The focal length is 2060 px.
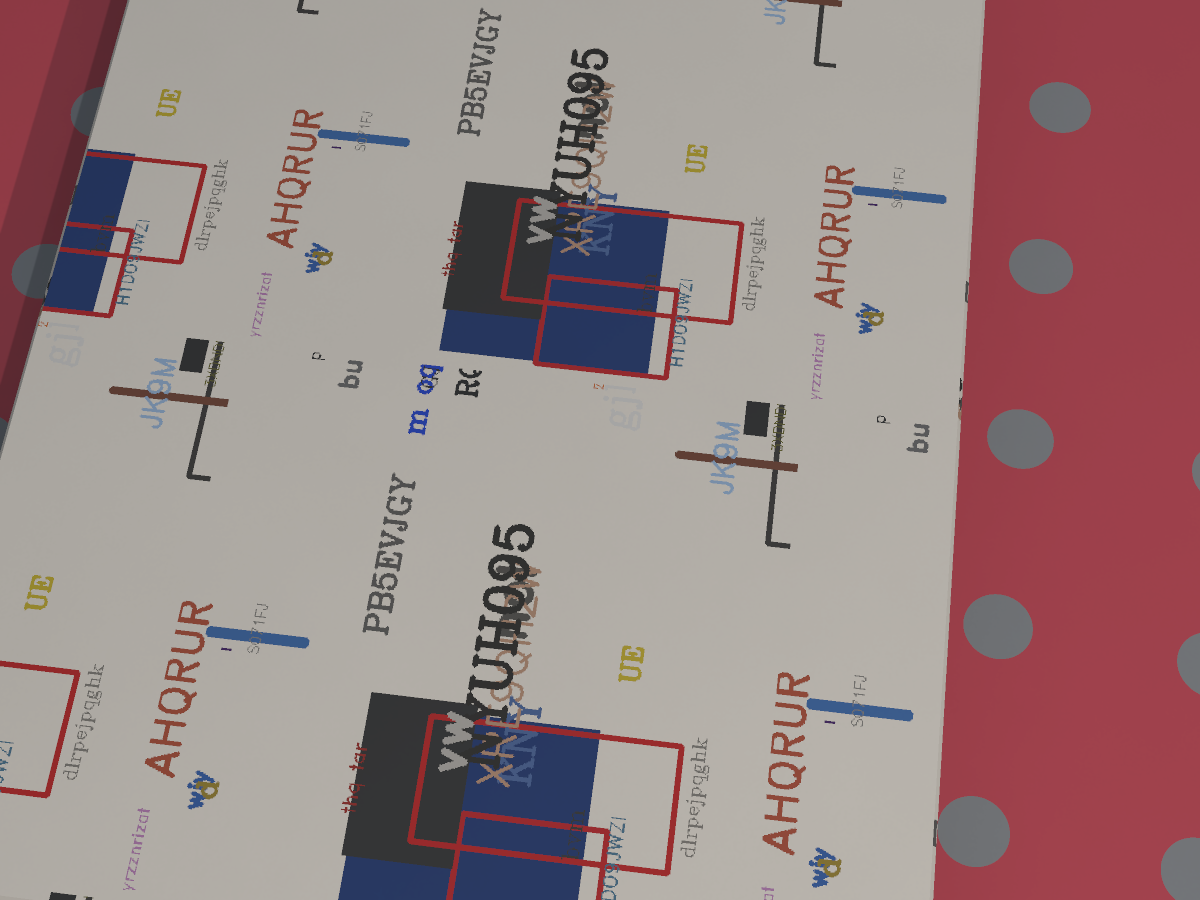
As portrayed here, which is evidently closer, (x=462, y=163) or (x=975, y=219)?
(x=462, y=163)

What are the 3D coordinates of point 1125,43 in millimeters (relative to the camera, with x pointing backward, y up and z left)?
(-565, 111, -144)

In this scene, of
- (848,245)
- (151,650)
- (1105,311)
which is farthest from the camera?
(1105,311)

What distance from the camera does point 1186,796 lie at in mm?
473

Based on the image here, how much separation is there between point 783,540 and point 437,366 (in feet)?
0.281

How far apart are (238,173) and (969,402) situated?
7.40 inches

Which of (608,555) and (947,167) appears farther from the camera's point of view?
(947,167)

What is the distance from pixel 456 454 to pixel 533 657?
5.0 cm

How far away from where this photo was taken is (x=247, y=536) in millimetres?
438

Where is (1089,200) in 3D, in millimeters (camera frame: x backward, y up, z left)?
(-543, 66, -129)

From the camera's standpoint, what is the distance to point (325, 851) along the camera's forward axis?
1.341 ft

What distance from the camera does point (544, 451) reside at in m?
0.447

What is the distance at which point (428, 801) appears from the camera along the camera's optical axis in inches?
16.27

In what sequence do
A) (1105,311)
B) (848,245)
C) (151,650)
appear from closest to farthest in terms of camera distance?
(151,650) → (848,245) → (1105,311)

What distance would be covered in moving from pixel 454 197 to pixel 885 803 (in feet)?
0.556

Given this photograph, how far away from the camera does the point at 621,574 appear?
43.4cm

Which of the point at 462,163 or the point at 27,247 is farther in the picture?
the point at 27,247

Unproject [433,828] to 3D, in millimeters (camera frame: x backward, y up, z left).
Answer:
(-411, -75, 33)

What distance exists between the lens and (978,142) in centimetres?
55.1

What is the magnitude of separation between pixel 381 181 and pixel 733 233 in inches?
3.24

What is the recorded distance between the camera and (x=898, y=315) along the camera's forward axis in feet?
1.514

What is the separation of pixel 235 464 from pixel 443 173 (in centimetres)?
8.6

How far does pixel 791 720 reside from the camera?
1.379 feet
